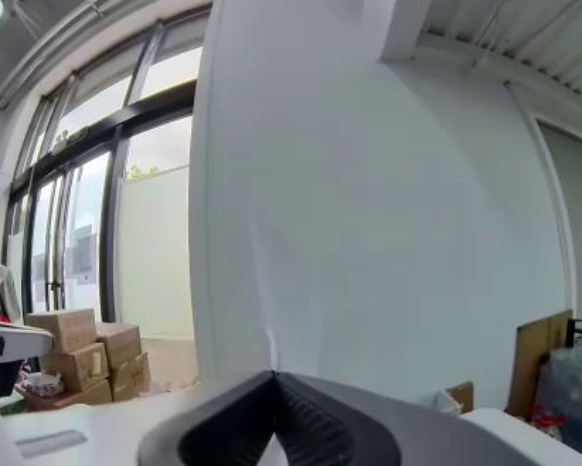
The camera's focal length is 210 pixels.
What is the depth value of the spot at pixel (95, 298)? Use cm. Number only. 127.4
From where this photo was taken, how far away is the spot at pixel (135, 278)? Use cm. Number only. 130.1
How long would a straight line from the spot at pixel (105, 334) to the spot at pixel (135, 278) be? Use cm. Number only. 58.1
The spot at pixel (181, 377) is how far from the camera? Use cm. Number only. 110.2
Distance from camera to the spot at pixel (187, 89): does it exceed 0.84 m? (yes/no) Yes.
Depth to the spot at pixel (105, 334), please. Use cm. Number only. 78.3
